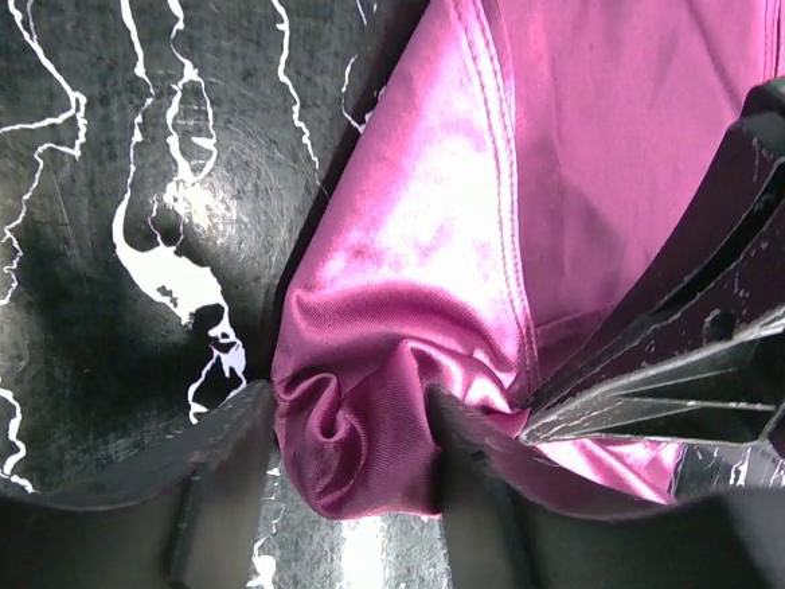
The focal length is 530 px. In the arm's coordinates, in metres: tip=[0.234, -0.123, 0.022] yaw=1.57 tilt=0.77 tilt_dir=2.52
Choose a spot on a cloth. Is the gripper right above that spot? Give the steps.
Cloth: pixel (538, 144)
Where the gripper would land: (350, 395)
Offset right in the image ≈ 0.079 m
Offset up in the image ≈ 0.073 m
Image right, in the arm's axes = (cos(yaw), sin(yaw)) = (cos(1.57), sin(1.57)) = (0.001, 1.000)
Image up, in the arm's axes = (-sin(yaw), cos(yaw)) = (-1.000, 0.001)
Move = offset right × image right + offset up × image up = 0.079 × (0.001, 1.000) + 0.073 × (-1.000, 0.001) = (-0.073, 0.079) m
Target = tip + move = (0.234, -0.123) + (-0.073, 0.079) = (0.161, -0.044) m
Length of the move = √((-0.073)² + 0.079²) = 0.108 m
Lined up (within 0.02 m)? 0.108 ≥ 0.02, so no
